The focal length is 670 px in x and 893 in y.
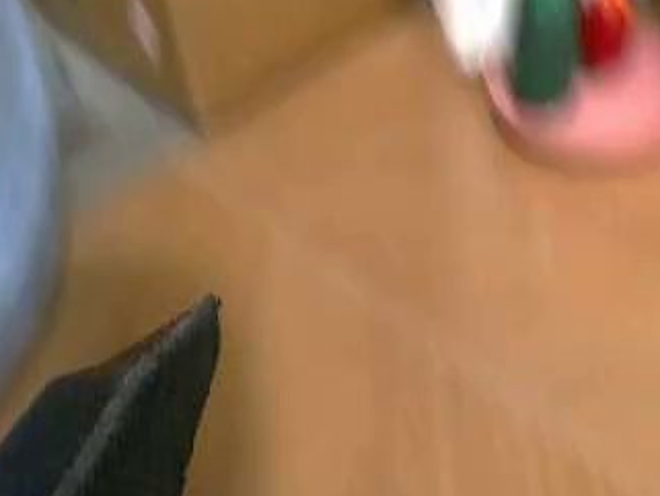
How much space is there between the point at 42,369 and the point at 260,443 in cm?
20.2

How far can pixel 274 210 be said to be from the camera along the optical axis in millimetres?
604

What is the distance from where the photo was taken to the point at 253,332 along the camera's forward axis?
510mm

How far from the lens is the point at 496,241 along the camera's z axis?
0.523m

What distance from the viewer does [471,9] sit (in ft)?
2.500

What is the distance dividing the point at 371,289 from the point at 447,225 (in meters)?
0.082

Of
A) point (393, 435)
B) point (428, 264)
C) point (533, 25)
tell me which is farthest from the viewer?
point (533, 25)

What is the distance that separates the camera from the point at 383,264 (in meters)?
0.532

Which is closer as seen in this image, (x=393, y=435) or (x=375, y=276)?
(x=393, y=435)

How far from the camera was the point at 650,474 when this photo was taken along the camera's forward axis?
36.6 cm

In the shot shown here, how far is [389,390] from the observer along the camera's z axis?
1.470 ft

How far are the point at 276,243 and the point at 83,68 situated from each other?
16.34 inches

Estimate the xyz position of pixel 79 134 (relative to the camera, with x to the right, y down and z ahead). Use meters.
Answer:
(-0.258, -0.087, 0.755)

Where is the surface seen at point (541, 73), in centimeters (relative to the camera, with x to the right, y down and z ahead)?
(21.2, -13.1, 64.9)

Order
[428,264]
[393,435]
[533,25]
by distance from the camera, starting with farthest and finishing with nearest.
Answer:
[533,25], [428,264], [393,435]

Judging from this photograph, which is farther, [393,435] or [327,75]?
[327,75]

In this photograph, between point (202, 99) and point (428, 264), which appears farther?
point (202, 99)

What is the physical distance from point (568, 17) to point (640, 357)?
329 millimetres

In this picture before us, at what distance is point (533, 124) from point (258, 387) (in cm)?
32.5

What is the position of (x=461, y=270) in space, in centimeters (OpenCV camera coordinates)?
(10.3, 1.3, 50.9)

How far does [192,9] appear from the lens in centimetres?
76.4

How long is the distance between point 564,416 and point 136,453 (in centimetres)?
36.3

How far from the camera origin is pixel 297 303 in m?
0.522
